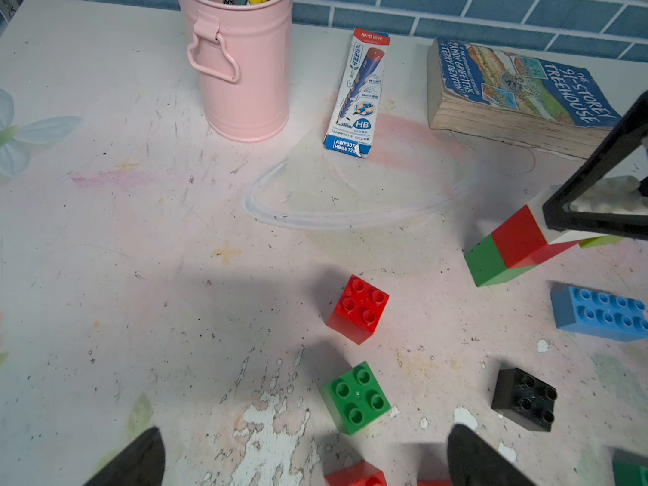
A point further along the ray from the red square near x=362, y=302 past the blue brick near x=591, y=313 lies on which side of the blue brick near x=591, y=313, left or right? right
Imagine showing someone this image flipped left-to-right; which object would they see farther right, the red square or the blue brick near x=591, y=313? the red square
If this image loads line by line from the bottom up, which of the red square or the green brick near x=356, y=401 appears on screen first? the green brick
